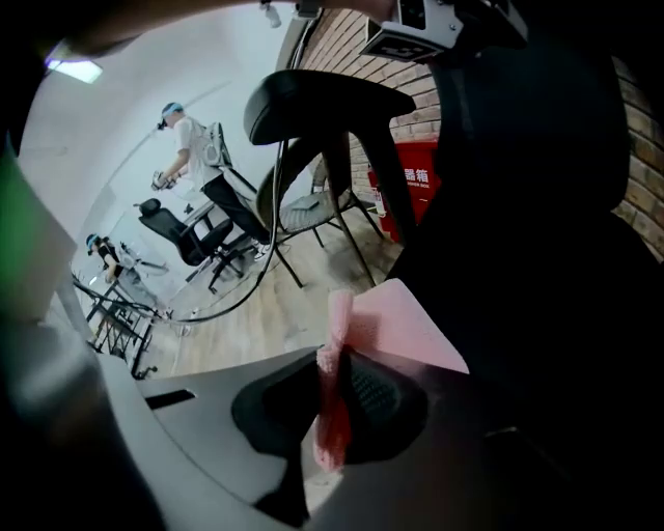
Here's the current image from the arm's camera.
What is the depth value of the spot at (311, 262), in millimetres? About 1002 millimetres.
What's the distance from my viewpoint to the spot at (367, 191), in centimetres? About 112.3 centimetres.
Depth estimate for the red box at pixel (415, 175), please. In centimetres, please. About 45.2 centimetres.
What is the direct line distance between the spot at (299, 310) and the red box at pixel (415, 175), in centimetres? About 76.0 centimetres.
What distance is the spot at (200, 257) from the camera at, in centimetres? About 112.1 centimetres.
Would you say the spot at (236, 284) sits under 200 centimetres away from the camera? Yes.
